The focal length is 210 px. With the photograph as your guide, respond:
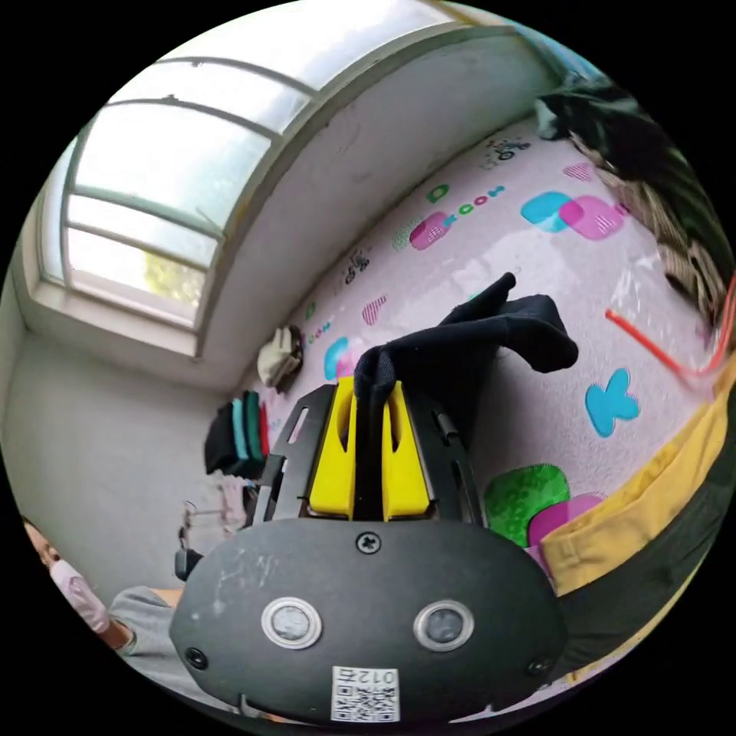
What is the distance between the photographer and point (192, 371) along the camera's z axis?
5.136 feet

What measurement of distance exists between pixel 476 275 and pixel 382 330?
298 millimetres

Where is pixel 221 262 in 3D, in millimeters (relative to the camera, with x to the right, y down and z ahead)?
(-721, -556, 825)

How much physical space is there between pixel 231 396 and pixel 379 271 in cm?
210.9

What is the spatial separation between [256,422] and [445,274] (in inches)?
43.69

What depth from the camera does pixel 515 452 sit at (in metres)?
0.301

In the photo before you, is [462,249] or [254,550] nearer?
[254,550]

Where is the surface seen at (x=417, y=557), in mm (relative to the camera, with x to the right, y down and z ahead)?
(12, 43, 39)

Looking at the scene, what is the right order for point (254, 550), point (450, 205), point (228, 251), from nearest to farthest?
point (254, 550) → point (450, 205) → point (228, 251)

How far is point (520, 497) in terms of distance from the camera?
0.270m

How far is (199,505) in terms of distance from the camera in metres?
1.366

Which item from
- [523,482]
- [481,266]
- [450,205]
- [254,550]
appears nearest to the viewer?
[254,550]

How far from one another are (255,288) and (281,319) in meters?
0.282

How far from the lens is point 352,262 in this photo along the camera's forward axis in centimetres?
86.5

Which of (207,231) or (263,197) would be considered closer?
(263,197)

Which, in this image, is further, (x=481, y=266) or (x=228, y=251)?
(x=228, y=251)

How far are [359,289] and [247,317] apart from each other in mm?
831

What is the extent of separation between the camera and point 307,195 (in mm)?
661

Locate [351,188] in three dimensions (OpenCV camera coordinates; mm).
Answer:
(-65, -749, 670)

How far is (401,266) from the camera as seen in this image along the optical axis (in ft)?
2.058

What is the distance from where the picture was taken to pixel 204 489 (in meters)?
1.474

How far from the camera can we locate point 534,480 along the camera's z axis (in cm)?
26.3

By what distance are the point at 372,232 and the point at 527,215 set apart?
0.639 meters
